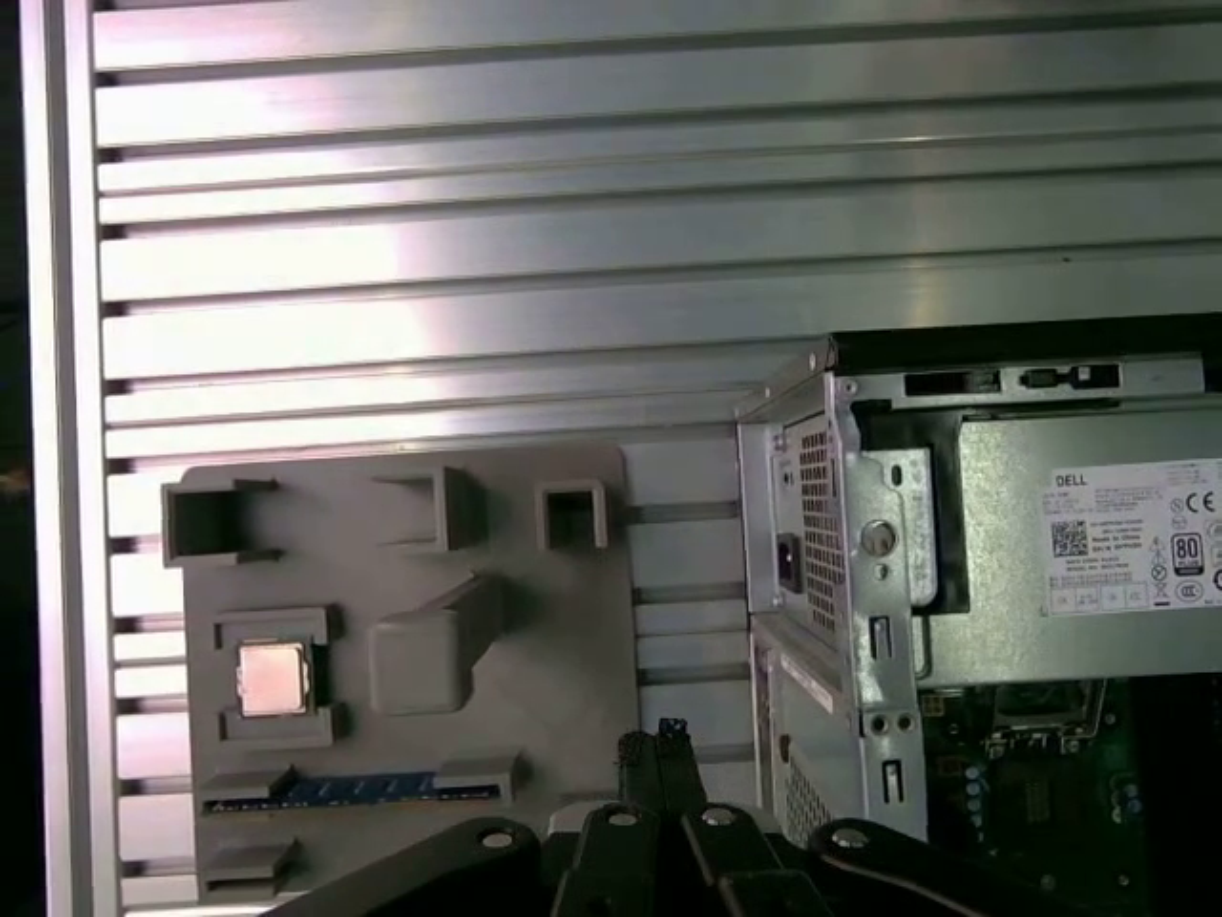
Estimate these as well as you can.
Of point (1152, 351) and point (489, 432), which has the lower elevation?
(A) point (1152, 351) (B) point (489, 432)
B
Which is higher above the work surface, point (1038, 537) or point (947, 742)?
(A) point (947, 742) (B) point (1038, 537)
B
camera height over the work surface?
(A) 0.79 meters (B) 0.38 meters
B
